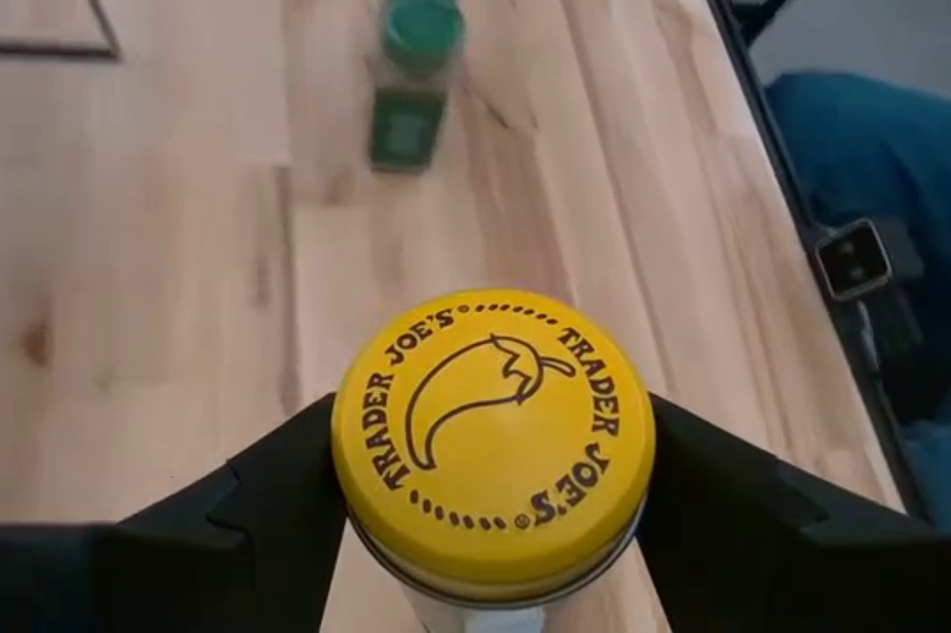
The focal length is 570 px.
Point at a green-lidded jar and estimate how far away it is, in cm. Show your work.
Location: (424, 25)
Edge pixels: (377, 79), (447, 87)
Size in the image = sqrt((447 - 377)^2 + (87 - 79)^2) = 70 px
Actual size ≈ 3.8 cm
Distance from the camera = focal length * actual size / size in the image = 570 * 3.8 / 70 = 30.9 cm
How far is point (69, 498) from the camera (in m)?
0.280
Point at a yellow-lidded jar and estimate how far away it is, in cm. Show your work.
Location: (494, 420)
Edge pixels: (334, 448), (653, 448)
Size in the image = 653 - 334 = 319 px
Actual size ≈ 4.4 cm
Distance from the camera = focal length * actual size / size in the image = 570 * 4.4 / 319 = 7.9 cm
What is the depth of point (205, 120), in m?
0.369
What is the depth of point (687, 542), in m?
0.077
